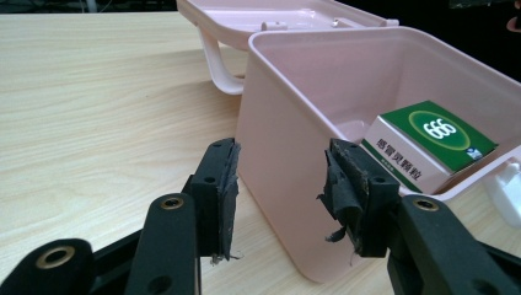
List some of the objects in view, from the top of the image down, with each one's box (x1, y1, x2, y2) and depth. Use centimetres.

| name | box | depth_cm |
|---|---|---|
| white plastic object | [236, 27, 521, 283] | 25.8 |
| green medicine box | [361, 101, 496, 194] | 21.8 |

